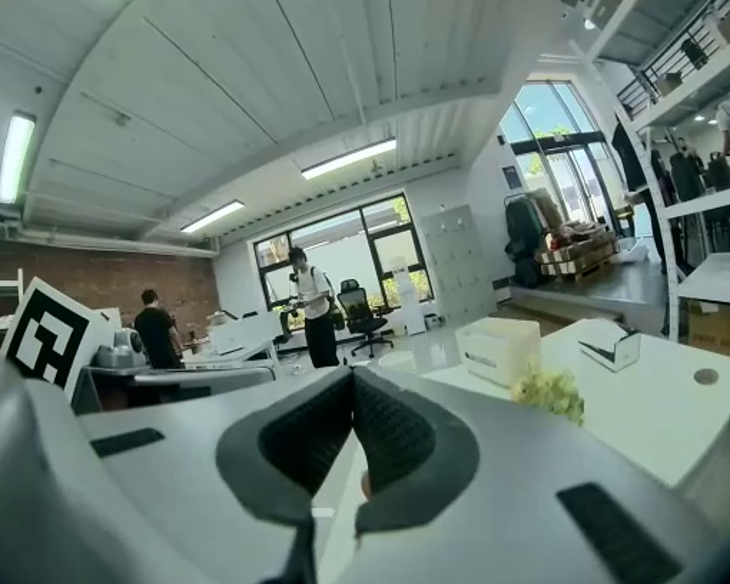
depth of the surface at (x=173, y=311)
3.23 m

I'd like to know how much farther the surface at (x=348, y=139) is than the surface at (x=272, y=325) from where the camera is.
0.36 m

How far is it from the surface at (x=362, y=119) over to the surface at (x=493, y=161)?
3.07 m

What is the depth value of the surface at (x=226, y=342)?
1.65 m

